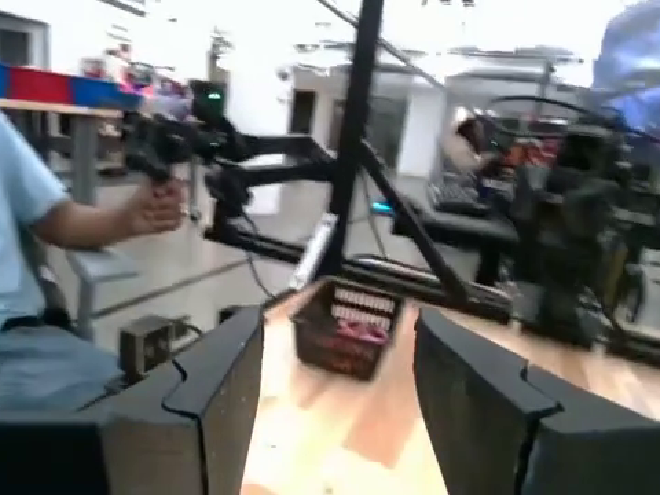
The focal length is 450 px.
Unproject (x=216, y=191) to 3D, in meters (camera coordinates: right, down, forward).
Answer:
(-0.223, -0.109, 0.860)

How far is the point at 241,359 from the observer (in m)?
0.079

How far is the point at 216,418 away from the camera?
65 mm

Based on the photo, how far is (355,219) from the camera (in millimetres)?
812

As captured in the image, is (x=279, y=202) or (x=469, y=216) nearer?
(x=469, y=216)

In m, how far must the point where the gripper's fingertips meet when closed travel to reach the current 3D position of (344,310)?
0.513

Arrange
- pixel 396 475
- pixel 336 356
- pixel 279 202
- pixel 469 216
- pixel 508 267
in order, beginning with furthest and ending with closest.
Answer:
pixel 279 202
pixel 469 216
pixel 508 267
pixel 336 356
pixel 396 475

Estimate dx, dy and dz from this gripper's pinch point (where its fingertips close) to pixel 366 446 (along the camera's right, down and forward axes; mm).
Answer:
(29, 148, 270)

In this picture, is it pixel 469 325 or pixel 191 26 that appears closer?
pixel 469 325

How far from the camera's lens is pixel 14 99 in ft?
8.712

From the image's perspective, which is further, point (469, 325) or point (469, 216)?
point (469, 216)

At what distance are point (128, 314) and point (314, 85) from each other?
11.072 feet

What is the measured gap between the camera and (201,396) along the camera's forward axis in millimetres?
62

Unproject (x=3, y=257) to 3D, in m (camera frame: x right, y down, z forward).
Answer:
(-0.564, 0.018, 0.725)

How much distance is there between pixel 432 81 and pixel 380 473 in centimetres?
527.4

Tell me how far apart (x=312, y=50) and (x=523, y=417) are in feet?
16.702

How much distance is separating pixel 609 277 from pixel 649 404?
18.2 cm

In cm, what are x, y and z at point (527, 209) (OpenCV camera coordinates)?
(21.3, -4.1, 50.5)

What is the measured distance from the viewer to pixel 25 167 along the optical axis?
777 mm

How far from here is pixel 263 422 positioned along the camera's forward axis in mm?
384

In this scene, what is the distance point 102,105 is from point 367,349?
3480mm

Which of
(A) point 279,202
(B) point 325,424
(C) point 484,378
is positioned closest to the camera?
(C) point 484,378

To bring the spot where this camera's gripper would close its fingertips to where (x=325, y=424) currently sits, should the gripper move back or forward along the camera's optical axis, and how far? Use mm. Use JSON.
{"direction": "forward", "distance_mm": 288}

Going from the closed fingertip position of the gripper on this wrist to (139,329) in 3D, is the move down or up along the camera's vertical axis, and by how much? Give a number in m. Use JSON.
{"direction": "down", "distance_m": 0.056}

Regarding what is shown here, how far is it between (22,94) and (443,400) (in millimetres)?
3442

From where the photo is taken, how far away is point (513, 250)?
3.568ft

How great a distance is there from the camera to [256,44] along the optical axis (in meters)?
4.129
